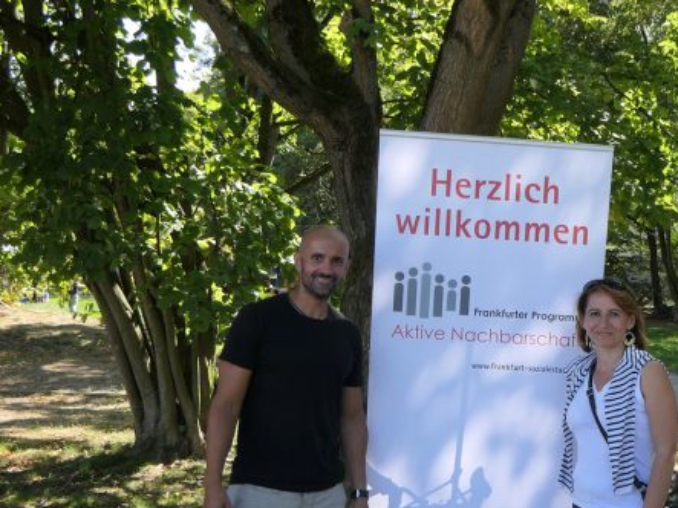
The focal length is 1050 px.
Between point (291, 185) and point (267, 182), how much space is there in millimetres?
1892

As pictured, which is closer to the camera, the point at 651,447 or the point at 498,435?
the point at 651,447

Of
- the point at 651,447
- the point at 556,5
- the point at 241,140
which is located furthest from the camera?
the point at 556,5

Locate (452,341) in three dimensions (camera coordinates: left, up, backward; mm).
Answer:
(-481, -374, -4431)

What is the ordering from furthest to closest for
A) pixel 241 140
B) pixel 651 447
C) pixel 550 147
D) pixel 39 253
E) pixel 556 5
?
pixel 556 5 → pixel 241 140 → pixel 39 253 → pixel 550 147 → pixel 651 447

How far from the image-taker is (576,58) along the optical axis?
9114 millimetres

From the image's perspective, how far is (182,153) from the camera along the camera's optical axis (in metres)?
8.48

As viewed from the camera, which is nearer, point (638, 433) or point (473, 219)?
point (638, 433)

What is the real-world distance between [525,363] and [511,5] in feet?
8.03

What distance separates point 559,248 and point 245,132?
542cm

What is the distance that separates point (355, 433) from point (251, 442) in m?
0.48

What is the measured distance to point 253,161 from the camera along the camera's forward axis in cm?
942

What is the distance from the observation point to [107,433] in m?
12.4

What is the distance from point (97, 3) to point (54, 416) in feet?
23.2

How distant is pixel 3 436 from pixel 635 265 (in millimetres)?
37059

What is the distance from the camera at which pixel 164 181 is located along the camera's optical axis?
318 inches

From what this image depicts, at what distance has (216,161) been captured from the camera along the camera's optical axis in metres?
8.75

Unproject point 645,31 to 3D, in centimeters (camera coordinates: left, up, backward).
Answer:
(-756, 553, -2562)

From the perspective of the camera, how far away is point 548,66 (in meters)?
8.50

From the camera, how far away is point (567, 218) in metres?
4.40

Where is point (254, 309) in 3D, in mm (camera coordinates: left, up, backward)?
(311, -218, -4116)

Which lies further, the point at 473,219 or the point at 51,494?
the point at 51,494

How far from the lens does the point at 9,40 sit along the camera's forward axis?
9507 millimetres
